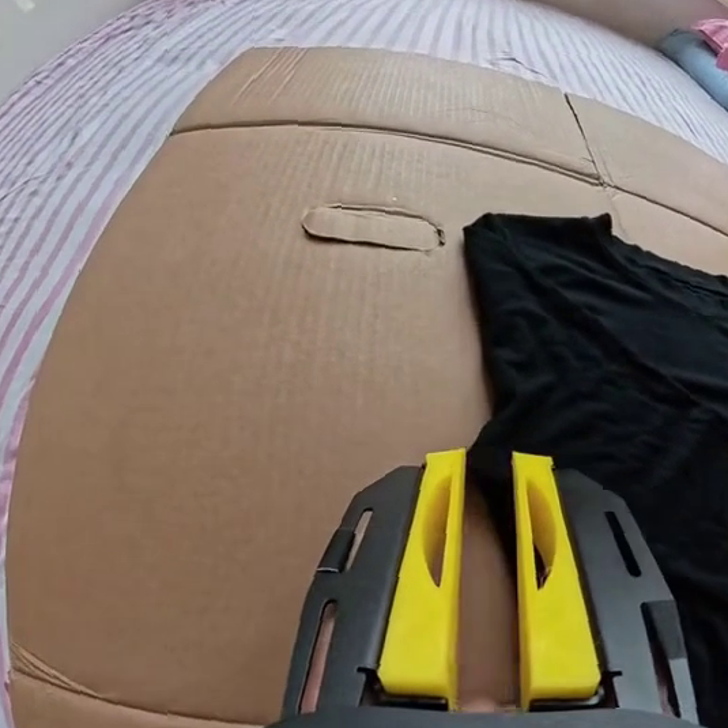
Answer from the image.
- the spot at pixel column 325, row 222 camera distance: 14.4 in
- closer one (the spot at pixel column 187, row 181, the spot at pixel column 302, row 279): the spot at pixel column 302, row 279
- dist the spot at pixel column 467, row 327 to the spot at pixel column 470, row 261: 2.7 in
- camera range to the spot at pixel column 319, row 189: 15.5 in
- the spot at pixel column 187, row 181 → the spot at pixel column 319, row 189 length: 6.1 in
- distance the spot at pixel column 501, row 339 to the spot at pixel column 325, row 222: 7.9 in
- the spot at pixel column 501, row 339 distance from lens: 11.5 in
